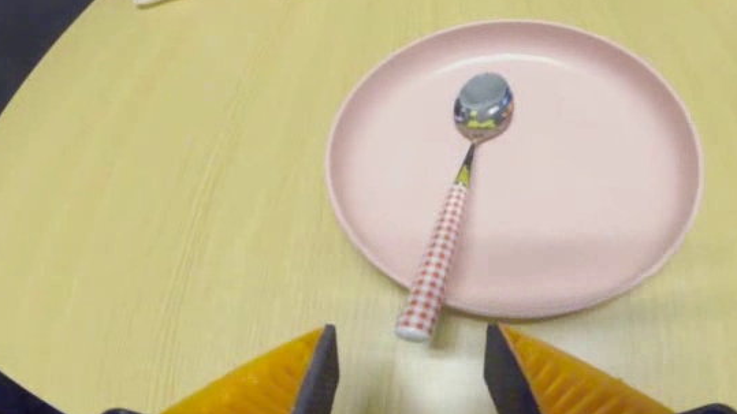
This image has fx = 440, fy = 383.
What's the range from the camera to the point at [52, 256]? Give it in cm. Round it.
Around 28 centimeters
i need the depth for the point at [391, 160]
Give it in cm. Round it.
Around 25 centimeters
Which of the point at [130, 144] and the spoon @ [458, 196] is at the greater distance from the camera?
The point at [130, 144]
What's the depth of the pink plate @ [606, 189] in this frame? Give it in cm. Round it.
Around 21 centimeters
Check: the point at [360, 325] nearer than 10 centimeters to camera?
No
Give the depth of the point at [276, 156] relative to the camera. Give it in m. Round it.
Around 0.28 meters
